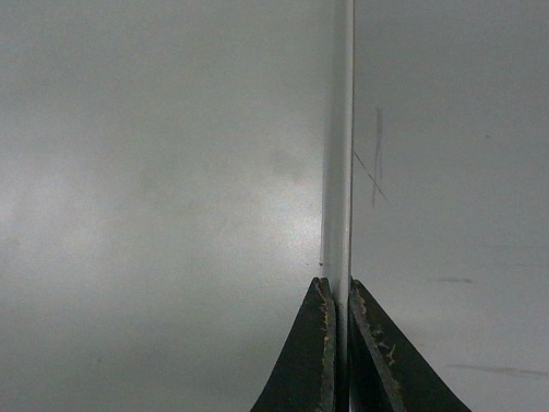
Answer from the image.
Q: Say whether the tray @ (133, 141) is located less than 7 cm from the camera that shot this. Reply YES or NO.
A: NO
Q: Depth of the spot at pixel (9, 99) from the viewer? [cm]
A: 16.9
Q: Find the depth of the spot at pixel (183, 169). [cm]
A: 13.2
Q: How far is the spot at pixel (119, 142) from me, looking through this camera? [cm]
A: 14.4
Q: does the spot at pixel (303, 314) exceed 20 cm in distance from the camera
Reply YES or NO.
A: NO
